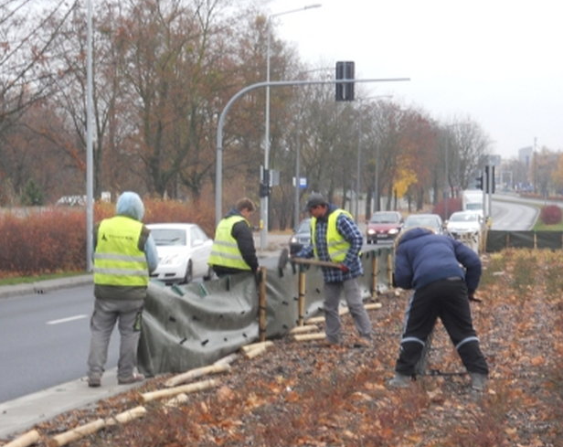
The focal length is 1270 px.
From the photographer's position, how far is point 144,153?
5682 cm

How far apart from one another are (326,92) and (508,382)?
218ft

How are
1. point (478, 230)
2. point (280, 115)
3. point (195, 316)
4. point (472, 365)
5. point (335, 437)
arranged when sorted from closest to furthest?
1. point (335, 437)
2. point (472, 365)
3. point (195, 316)
4. point (478, 230)
5. point (280, 115)

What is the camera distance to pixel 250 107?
195ft

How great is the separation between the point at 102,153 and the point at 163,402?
157ft

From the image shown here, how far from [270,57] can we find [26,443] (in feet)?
158

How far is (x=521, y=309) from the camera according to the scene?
21.7 meters

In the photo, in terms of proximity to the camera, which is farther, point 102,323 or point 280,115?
point 280,115

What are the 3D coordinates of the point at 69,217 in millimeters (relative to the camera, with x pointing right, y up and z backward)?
(-5862, 175, -35315)

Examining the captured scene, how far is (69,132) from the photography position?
5690 cm

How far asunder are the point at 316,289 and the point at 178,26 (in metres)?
38.2

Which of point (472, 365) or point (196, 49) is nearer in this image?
point (472, 365)

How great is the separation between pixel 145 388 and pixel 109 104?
147ft

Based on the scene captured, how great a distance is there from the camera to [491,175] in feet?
153

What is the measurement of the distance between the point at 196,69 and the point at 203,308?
42569 millimetres

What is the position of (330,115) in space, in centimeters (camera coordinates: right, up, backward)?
(300, 660, -7799)

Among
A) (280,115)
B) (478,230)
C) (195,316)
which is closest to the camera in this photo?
(195,316)

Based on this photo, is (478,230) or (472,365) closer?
(472,365)

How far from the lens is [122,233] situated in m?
11.8

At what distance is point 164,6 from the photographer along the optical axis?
56545mm

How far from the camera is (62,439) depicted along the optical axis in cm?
846

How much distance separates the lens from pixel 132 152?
58.2 m

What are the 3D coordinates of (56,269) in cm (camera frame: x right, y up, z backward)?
(-597, -121, -3392)
